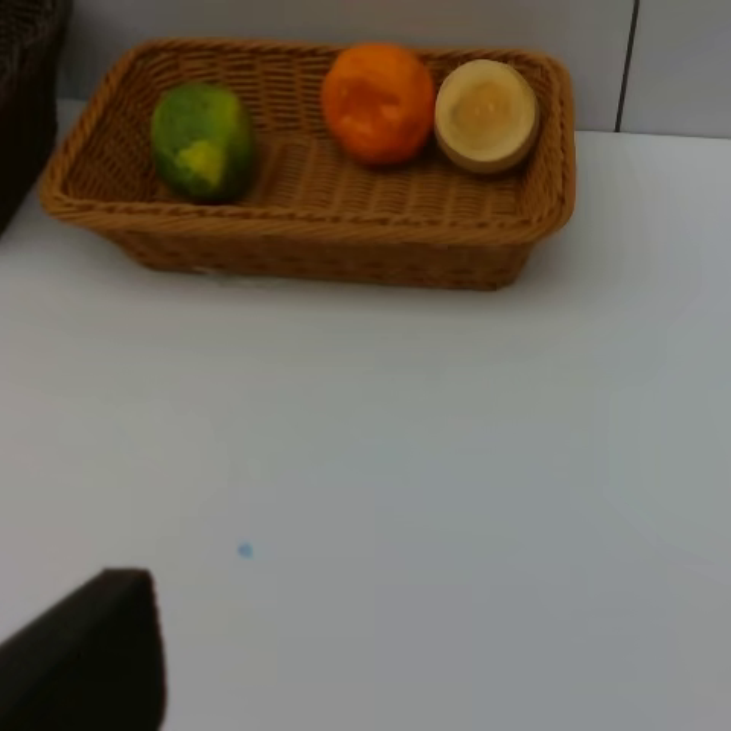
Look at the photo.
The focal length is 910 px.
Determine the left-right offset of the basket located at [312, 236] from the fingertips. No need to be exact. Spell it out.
Left by nine centimetres
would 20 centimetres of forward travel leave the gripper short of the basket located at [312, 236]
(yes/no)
Yes
